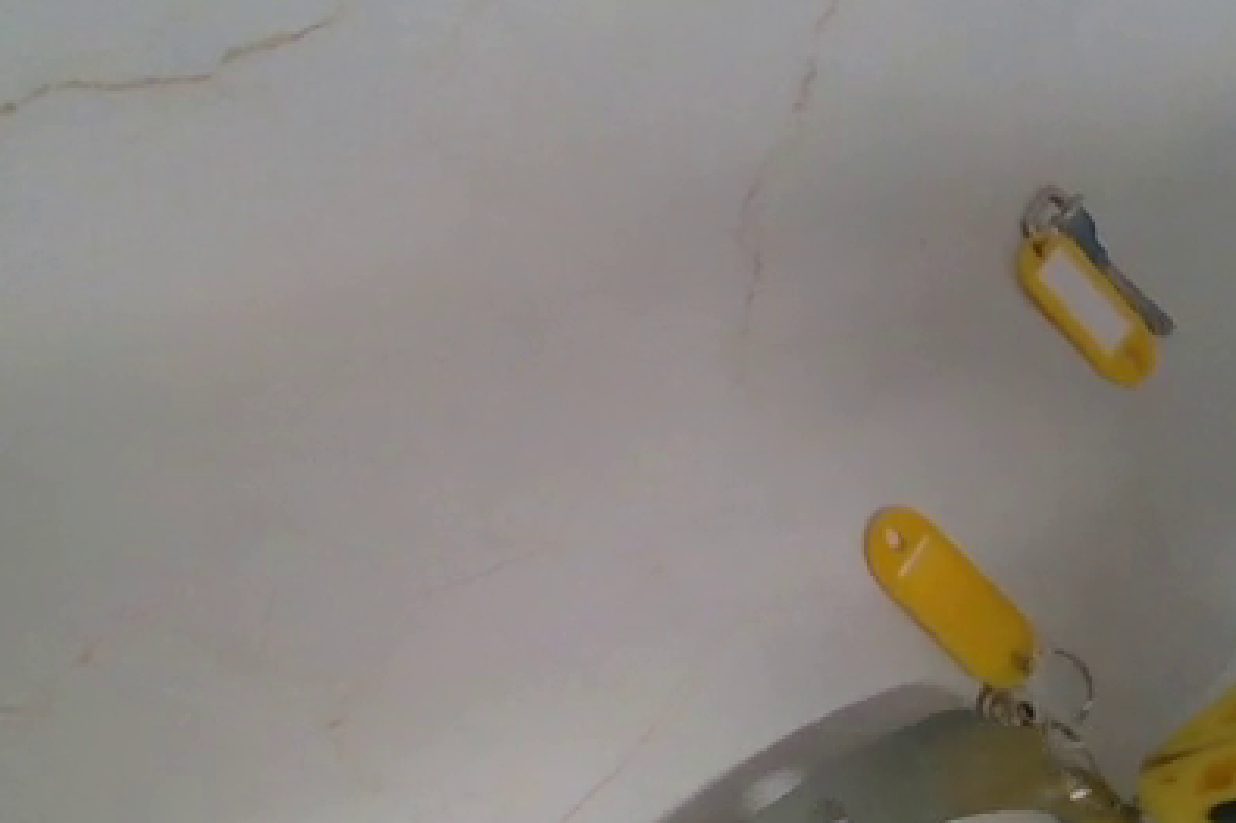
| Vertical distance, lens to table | 215 millimetres |
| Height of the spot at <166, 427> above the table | 0 millimetres |
